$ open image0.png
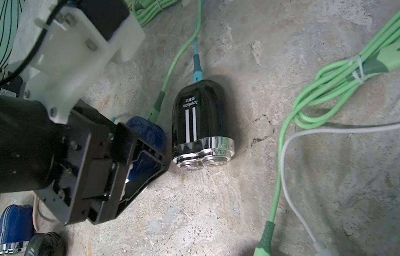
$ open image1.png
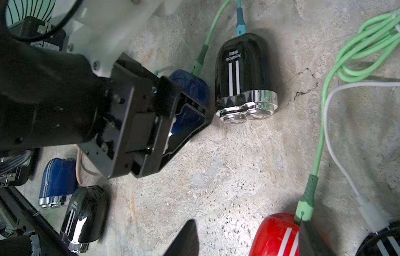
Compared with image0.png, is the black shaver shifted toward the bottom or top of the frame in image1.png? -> Top
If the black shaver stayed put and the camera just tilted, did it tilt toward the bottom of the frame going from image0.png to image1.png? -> Yes
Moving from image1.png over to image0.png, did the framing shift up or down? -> Up
